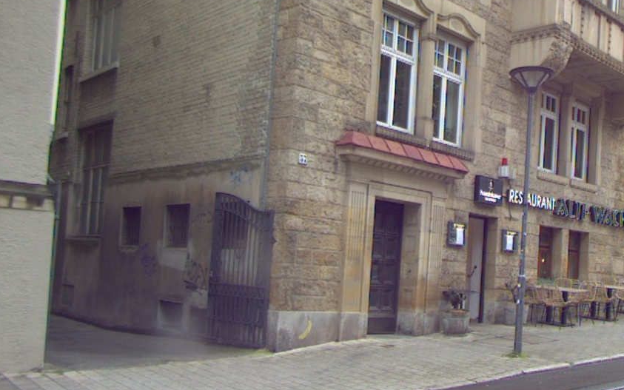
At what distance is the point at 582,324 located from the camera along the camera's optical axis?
45.4 feet

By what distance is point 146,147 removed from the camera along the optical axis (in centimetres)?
1483

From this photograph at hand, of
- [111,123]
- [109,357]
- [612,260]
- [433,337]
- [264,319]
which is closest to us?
[109,357]

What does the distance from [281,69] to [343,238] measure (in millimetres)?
2689

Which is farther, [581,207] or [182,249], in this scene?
[581,207]

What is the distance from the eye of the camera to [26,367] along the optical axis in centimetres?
856

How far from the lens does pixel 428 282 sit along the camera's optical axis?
1301 centimetres

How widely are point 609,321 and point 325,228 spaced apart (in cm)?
684

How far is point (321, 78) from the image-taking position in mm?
11431

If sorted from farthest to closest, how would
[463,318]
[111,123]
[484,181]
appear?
[111,123] → [484,181] → [463,318]

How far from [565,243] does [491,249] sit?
3.58 m

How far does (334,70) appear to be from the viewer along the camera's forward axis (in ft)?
38.2

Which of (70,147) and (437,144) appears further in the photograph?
(70,147)

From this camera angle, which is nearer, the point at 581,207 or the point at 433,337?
the point at 433,337

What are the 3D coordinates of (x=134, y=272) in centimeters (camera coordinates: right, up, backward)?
(-338, -145, -1449)

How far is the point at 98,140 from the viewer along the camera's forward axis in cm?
1750

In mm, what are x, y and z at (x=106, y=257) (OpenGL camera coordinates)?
(-4206, -1279, -15675)

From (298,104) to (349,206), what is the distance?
1758mm

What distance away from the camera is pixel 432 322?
13.0 meters

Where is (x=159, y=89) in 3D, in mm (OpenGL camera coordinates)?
(-2880, 1940, -14561)

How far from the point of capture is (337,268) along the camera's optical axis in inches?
456

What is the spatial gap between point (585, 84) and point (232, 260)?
33.4ft

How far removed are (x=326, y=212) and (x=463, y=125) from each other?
4064 millimetres
